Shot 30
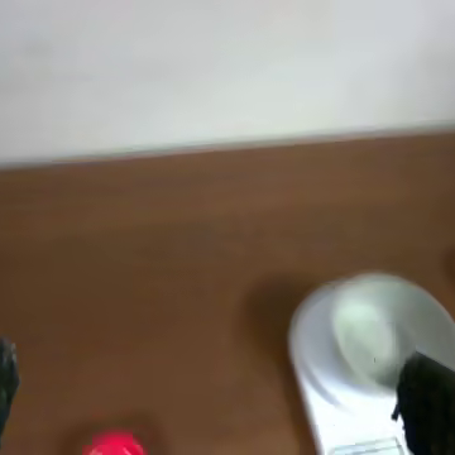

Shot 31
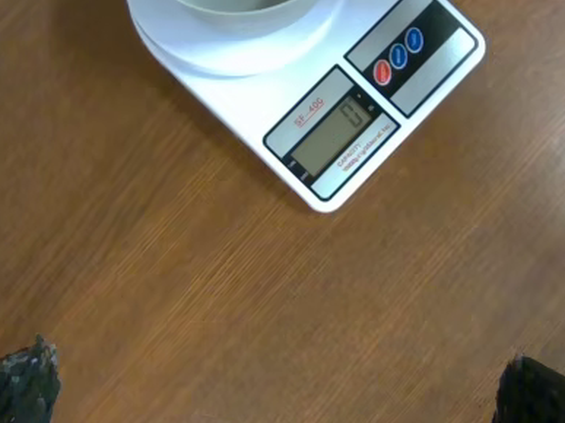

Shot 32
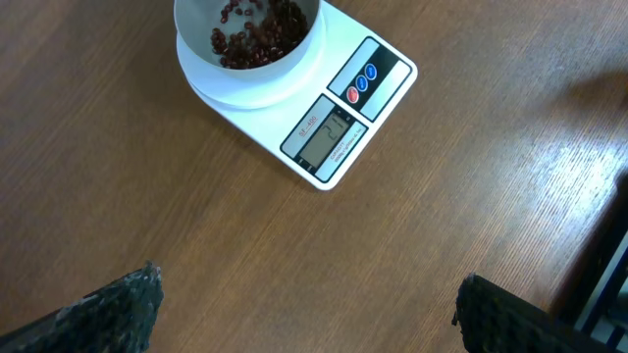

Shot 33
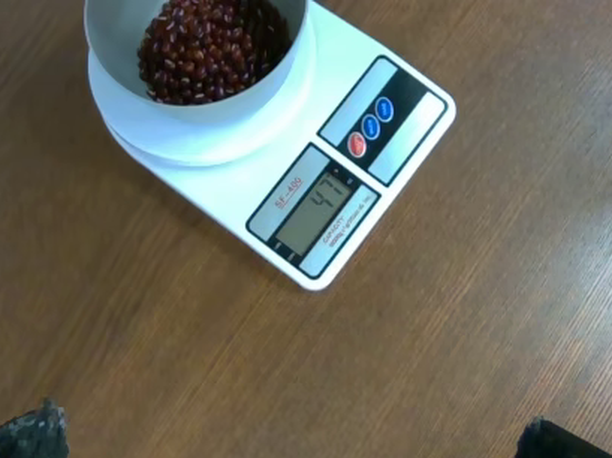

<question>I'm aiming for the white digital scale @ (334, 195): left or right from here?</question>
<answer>Right</answer>
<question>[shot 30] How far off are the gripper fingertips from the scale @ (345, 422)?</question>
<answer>Around 35.2cm</answer>
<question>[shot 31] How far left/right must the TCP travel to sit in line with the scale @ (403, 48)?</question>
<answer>7.4cm right</answer>
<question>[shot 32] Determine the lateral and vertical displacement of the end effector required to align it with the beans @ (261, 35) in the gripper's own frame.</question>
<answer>4.8cm left; 6.1cm up</answer>
